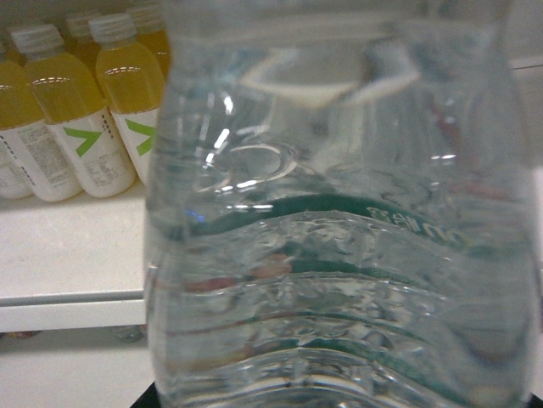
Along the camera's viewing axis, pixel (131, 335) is 58 centimeters out.
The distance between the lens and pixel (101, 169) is 38 centimeters.
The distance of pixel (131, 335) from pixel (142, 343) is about 3 centimeters.
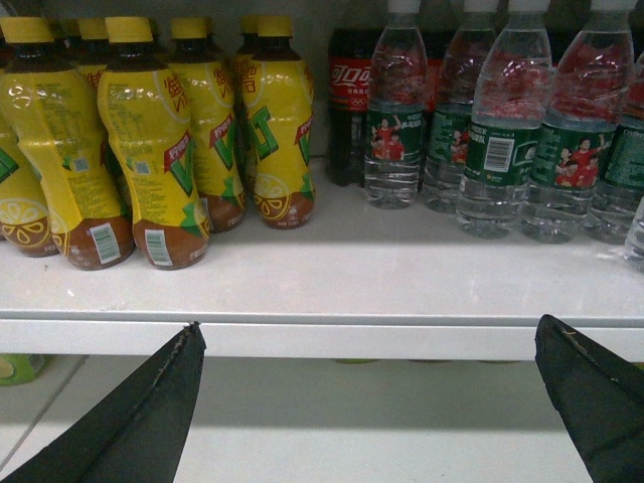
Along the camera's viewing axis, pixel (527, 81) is 35 centimeters out.
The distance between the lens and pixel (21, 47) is 29 centimeters.
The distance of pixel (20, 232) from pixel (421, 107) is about 41 centimeters.
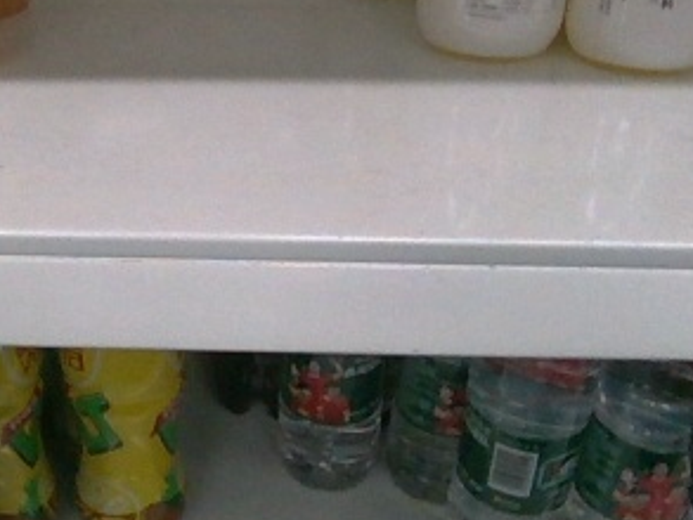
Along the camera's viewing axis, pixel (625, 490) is 53 centimeters out.
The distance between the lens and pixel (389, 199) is 32 centimeters.
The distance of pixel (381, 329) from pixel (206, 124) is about 12 centimeters.
